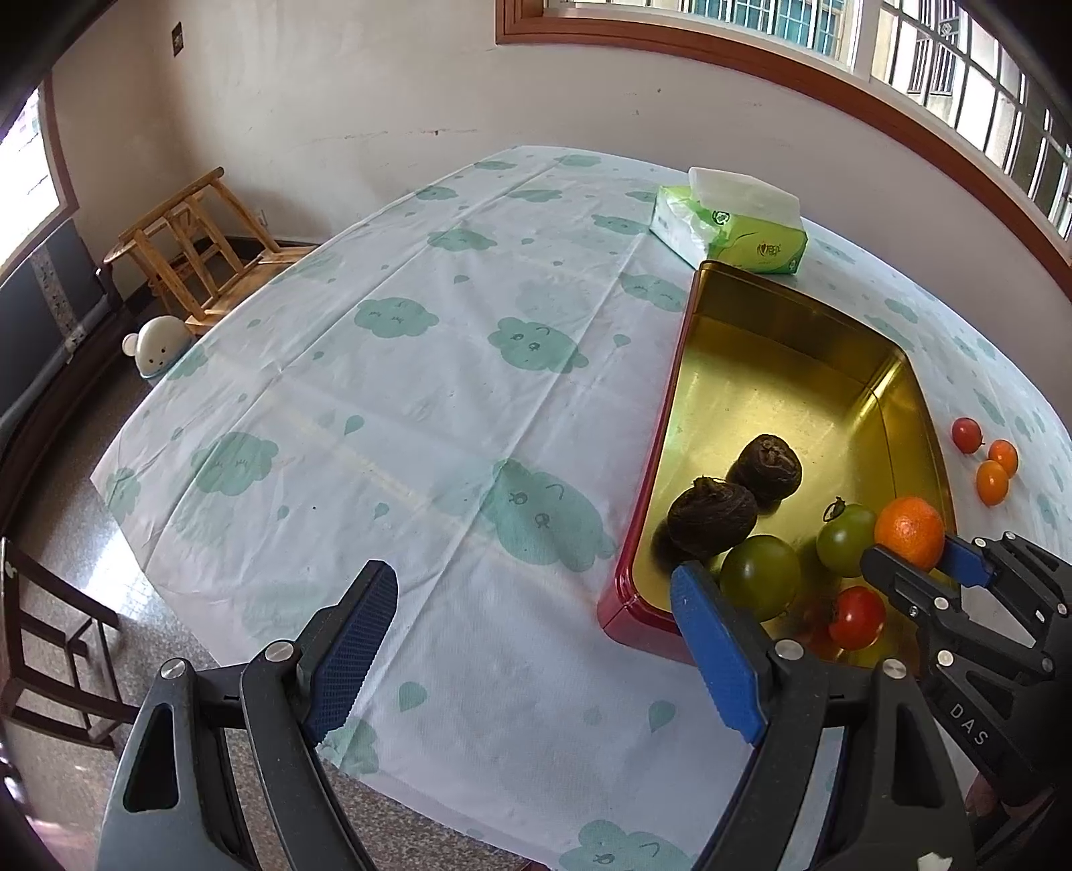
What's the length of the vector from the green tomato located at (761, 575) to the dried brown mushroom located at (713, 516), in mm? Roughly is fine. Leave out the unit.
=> 31
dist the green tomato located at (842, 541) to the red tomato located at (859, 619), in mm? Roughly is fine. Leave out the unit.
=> 39
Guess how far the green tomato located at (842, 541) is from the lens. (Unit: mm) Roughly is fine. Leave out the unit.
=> 151
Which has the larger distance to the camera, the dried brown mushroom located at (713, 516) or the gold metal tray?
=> gold metal tray
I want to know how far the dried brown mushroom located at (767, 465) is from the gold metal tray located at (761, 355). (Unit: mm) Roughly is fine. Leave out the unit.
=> 116
